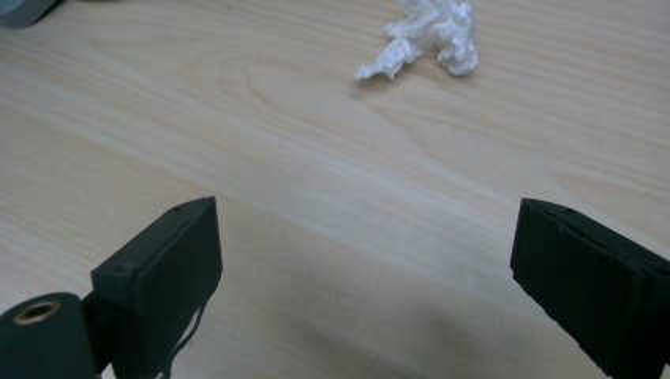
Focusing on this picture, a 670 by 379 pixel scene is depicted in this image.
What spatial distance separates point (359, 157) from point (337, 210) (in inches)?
1.09

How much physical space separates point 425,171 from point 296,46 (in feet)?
0.326

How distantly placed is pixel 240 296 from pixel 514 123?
143 mm

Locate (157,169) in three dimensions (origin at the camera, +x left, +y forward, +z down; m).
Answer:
(0.077, 0.148, -0.008)

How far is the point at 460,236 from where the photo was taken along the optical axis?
13.5cm

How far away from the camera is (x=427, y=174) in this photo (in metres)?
0.148

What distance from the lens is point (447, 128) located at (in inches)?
6.32

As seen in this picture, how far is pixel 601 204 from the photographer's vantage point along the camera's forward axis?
0.143 meters

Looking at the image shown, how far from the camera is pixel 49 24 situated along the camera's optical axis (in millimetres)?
195

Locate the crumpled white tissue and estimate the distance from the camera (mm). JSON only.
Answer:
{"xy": [427, 35], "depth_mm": 171}

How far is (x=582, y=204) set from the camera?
0.468 feet

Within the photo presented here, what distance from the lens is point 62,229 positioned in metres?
0.135

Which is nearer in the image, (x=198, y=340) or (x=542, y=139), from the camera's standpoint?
(x=198, y=340)

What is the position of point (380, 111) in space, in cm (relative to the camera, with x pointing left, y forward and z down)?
(-2.2, 16.5, -3.7)

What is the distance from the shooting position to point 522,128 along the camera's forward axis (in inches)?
6.35

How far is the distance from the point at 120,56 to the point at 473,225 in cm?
19.5

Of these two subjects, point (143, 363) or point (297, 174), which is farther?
point (297, 174)

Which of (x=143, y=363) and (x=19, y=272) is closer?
(x=143, y=363)
